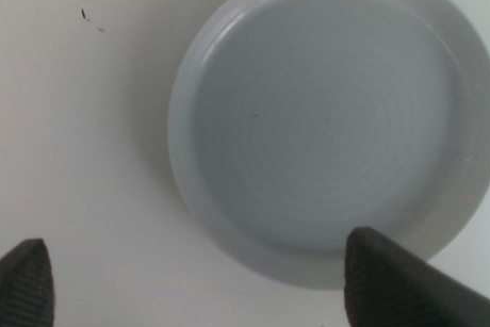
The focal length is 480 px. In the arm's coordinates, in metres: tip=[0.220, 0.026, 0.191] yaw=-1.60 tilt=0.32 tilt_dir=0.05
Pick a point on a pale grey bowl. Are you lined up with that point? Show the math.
Pale grey bowl: pixel (336, 116)
Spot straight below the gripper: (204, 184)
Error right in the picture ~ 0.075 m
Error up in the picture ~ 0.035 m
Picture right, in the arm's axes = (cos(yaw), sin(yaw)) = (cos(-1.60), sin(-1.60)) = (-0.029, -1.000)
Picture up, in the arm's axes = (-sin(yaw), cos(yaw)) = (1.000, -0.029)
Move = error right * picture right + error up * picture up = 0.075 * (-0.029, -1.000) + 0.035 * (1.000, -0.029) = (0.033, -0.076) m
Target = tip + move = (0.220, 0.026) + (0.033, -0.076) = (0.253, -0.050) m
Length of the move = sqrt(0.033**2 + (-0.076)**2) = 0.083 m
Lined up (within 0.02 m)? 0.083 >= 0.02, so no
